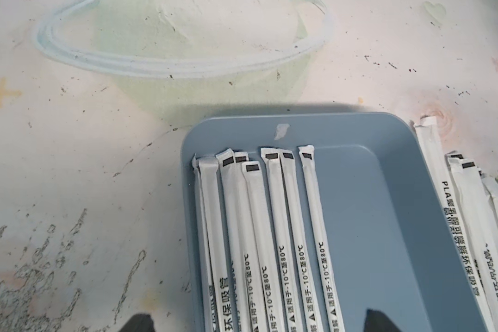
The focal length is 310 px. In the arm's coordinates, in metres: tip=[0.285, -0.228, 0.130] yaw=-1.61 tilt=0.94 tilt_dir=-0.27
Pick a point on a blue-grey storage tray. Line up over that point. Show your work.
Blue-grey storage tray: pixel (400, 276)
Going straight down, the gripper lands at: (202, 306)
Error right in the picture: about 0.152 m
Error up in the picture: about 0.018 m
Picture right, in the arm's axes = (cos(yaw), sin(yaw)) = (cos(-1.61), sin(-1.61)) = (-0.039, -0.999)
Picture up, in the arm's axes = (-sin(yaw), cos(yaw)) = (0.999, -0.039)
Move = error right * picture right + error up * picture up = 0.152 * (-0.039, -0.999) + 0.018 * (0.999, -0.039) = (0.012, -0.153) m
Target = tip + move = (0.285, -0.228) + (0.012, -0.153) = (0.297, -0.381) m
Length of the move = sqrt(0.012^2 + (-0.153)^2) = 0.153 m
Lined up before the move (within 0.02 m)? 0.153 >= 0.02, so no
